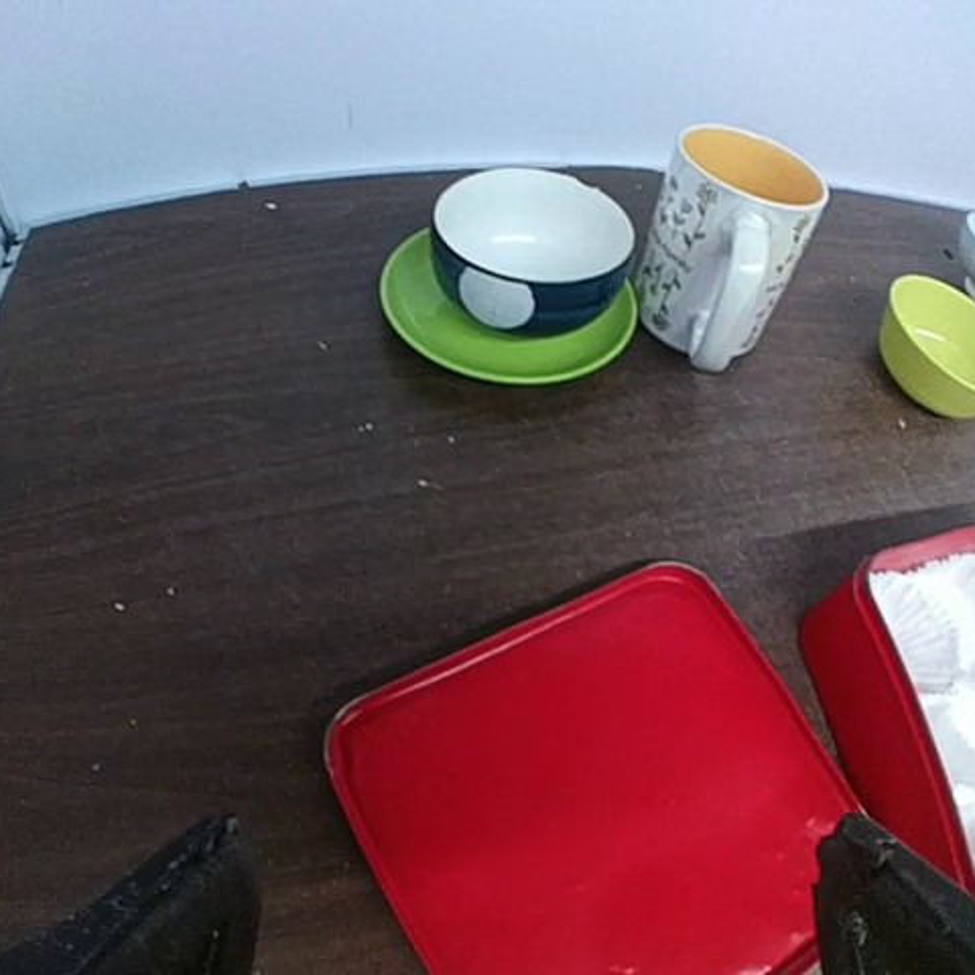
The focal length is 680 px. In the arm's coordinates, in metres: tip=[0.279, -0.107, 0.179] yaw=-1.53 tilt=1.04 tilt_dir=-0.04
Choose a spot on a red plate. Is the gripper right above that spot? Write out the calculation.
Red plate: at (596, 793)
Going straight down, the gripper lands at: (478, 899)
Error right in the picture ≈ 0.046 m
Error up in the picture ≈ 0.043 m
Picture right, in the arm's axes = (cos(yaw), sin(yaw)) = (cos(-1.53), sin(-1.53)) = (0.041, -0.999)
Picture up, in the arm's axes = (-sin(yaw), cos(yaw)) = (0.999, 0.041)
Move = error right × picture right + error up × picture up = 0.046 × (0.041, -0.999) + 0.043 × (0.999, 0.041) = (0.045, -0.044) m
Target = tip + move = (0.279, -0.107) + (0.045, -0.044) = (0.324, -0.151) m
Length of the move = √(0.045² + (-0.044)²) = 0.063 m
Lined up (within 0.02 m)? 0.063 ≥ 0.02, so no
